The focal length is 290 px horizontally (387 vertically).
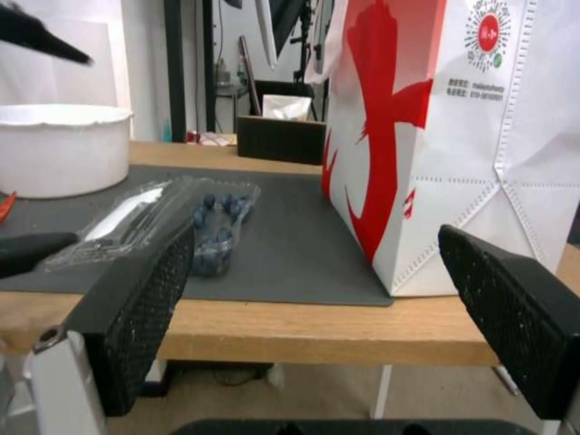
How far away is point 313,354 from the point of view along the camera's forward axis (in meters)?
0.233

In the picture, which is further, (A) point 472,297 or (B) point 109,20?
(B) point 109,20

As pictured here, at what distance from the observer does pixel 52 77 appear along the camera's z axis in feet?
2.610

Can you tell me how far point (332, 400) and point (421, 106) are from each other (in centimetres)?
110.6

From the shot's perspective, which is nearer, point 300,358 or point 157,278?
point 157,278

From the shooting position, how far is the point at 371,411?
3.612 ft

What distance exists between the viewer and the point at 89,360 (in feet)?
0.217

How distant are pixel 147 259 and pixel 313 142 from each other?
2.126ft

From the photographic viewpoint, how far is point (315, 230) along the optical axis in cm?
40.8

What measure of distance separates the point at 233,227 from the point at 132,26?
681 millimetres

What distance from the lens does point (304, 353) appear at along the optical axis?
23.4 centimetres

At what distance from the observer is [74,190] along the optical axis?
1.524 feet

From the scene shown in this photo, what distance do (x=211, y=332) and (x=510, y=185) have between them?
278mm

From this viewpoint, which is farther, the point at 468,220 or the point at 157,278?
the point at 468,220

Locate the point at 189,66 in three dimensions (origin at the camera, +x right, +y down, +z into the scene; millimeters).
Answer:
(-367, -428, 1068)

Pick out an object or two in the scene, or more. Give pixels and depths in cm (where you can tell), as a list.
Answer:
- bag (447,133): 23.7 cm
- container (215,232)

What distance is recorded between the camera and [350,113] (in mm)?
359

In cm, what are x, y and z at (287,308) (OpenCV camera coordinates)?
(-0.2, 6.0, 26.5)
